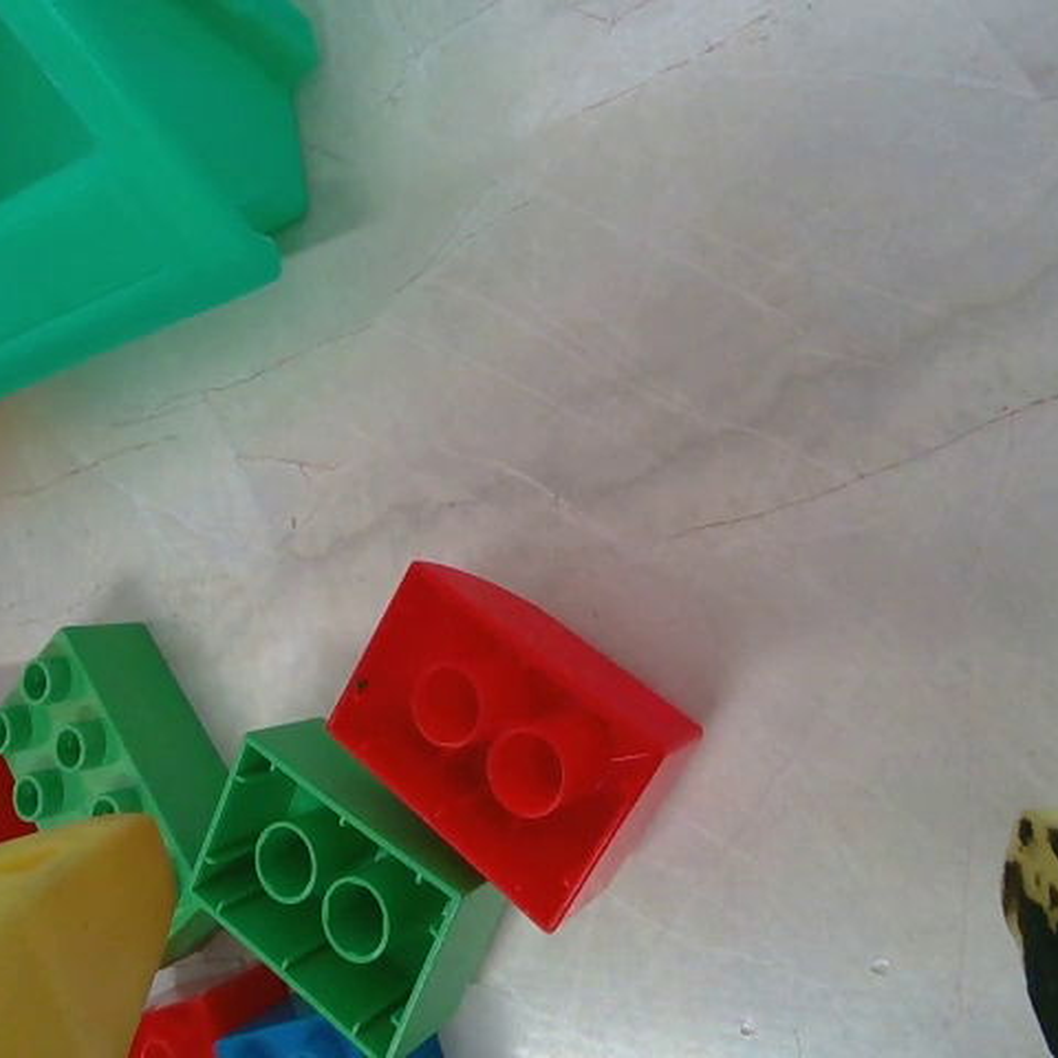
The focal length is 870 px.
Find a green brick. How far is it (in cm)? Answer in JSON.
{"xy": [320, 869], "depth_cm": 13.8}
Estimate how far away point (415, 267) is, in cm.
16.3
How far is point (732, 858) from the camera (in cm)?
13.2
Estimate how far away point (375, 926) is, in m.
0.137
